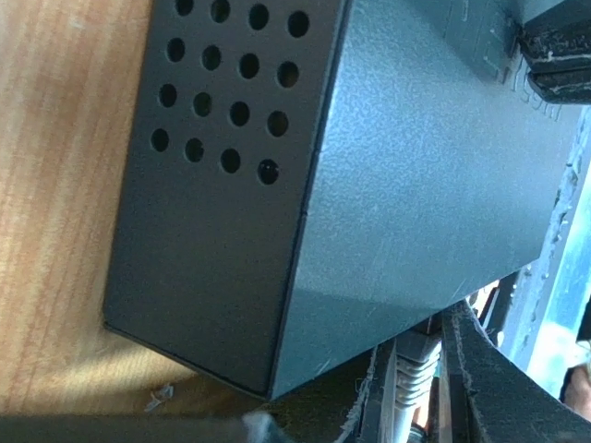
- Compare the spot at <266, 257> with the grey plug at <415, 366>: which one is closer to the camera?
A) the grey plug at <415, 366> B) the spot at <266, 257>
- B) the spot at <266, 257>
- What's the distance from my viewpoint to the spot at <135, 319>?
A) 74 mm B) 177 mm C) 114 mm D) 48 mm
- A) 74 mm
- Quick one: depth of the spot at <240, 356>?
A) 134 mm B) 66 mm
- B) 66 mm
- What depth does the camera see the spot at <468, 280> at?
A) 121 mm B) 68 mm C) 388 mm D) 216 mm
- A) 121 mm
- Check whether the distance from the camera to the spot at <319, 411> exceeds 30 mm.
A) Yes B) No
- A) Yes
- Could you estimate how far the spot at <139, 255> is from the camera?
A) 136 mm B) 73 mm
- B) 73 mm
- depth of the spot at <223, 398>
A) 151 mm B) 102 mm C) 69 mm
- B) 102 mm
